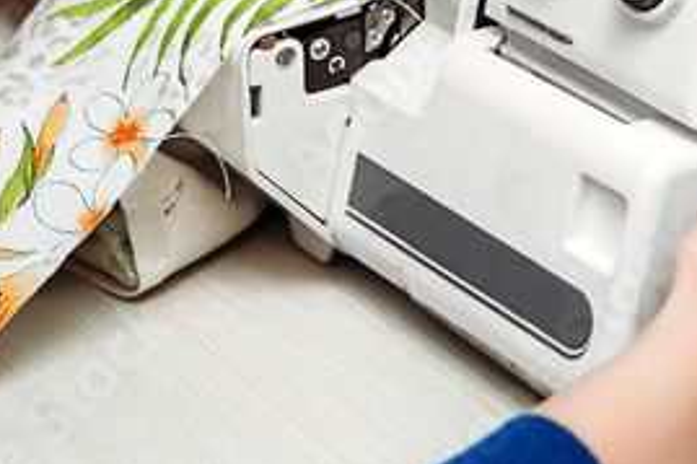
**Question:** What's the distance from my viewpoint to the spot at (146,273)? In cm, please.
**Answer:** 99.0

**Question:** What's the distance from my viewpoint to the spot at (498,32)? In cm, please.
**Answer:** 96.6

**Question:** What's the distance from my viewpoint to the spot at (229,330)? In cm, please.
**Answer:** 98.7

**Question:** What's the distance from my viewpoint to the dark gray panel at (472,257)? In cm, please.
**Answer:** 94.2

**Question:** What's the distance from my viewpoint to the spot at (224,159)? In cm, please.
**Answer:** 99.5

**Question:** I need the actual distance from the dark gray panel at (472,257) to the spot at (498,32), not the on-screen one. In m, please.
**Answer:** 0.088

